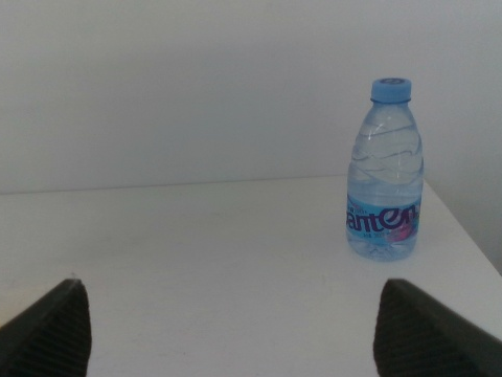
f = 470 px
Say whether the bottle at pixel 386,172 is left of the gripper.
no

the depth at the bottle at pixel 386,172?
16.4 inches

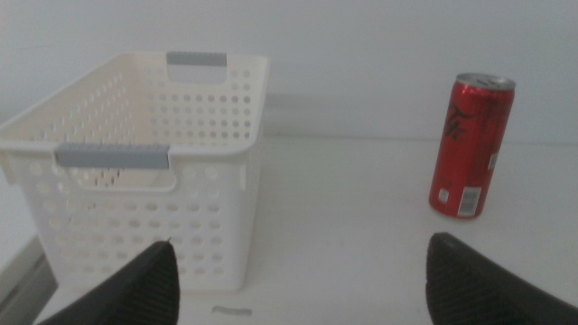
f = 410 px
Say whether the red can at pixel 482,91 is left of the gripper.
no

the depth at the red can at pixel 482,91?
14.5 inches

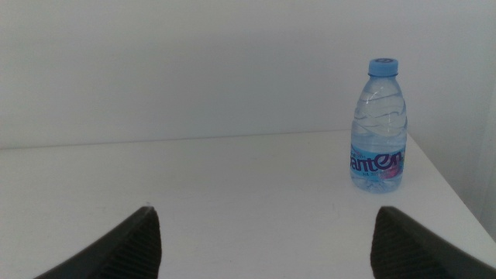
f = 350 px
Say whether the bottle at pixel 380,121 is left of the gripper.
no

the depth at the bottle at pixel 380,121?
16.3 inches

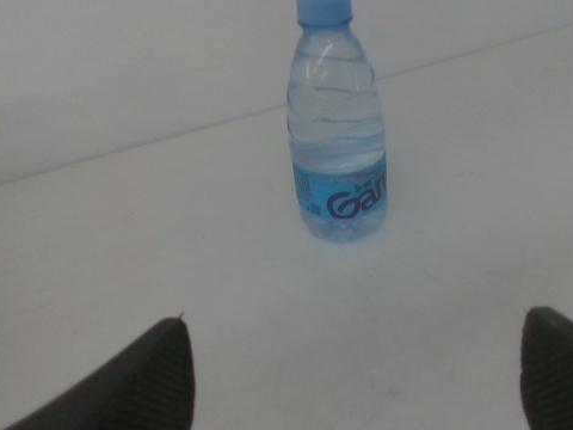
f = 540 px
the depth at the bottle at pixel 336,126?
12.8 inches

